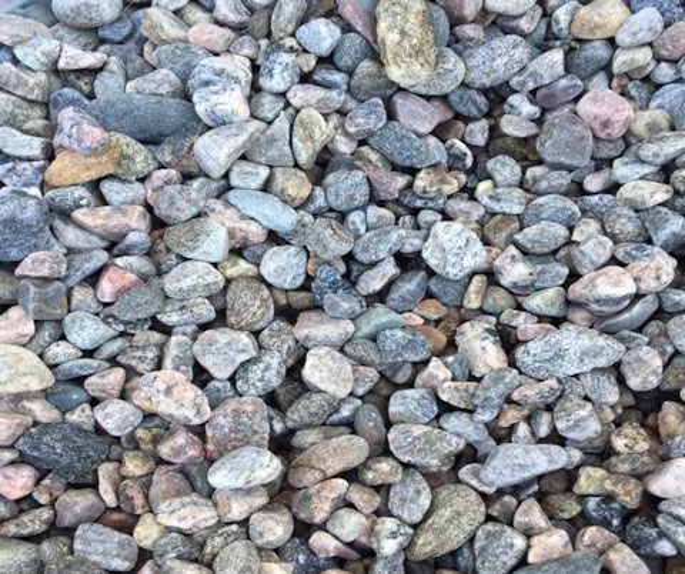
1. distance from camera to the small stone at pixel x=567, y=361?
I'd estimate 0.713 m.
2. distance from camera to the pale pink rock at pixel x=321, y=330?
I'd estimate 0.733 m.
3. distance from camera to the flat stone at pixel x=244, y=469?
I'd estimate 0.671 m.
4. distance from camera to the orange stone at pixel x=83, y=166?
I'd estimate 0.756 m.
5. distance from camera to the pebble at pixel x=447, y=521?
I'd estimate 0.674 m.
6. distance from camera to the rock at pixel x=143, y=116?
I'd estimate 0.787 m.
